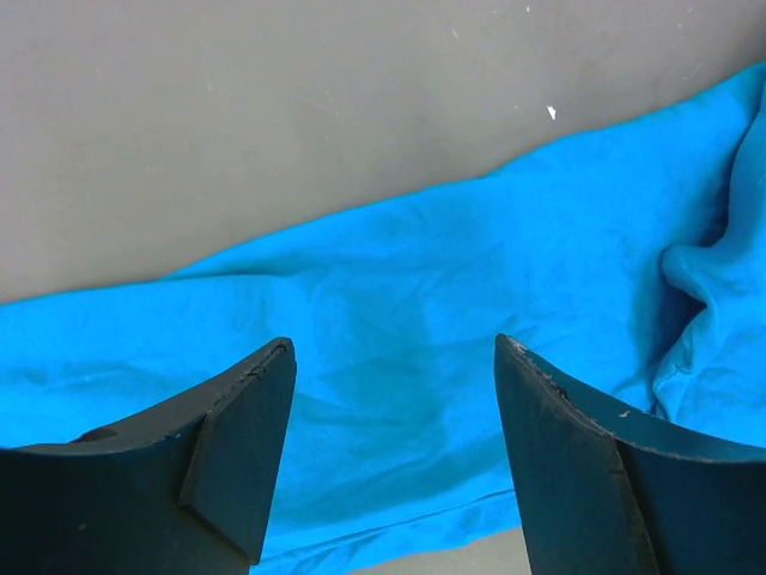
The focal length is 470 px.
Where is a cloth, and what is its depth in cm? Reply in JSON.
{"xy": [391, 294], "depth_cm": 20.0}
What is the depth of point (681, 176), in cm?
19.4
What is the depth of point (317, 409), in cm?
19.8
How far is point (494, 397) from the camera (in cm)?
19.5
